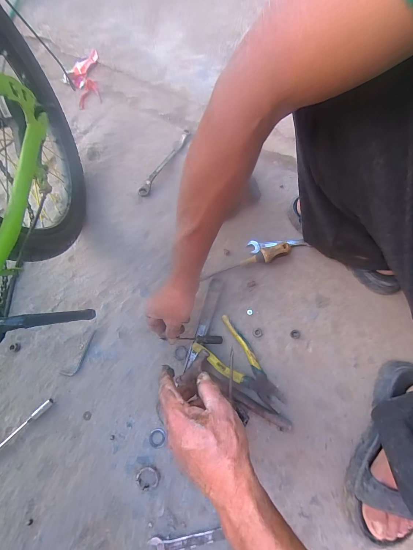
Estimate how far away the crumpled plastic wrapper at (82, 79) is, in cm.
71.7
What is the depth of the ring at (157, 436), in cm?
44.9
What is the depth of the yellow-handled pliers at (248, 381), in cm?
47.6
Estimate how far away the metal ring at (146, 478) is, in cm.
42.4
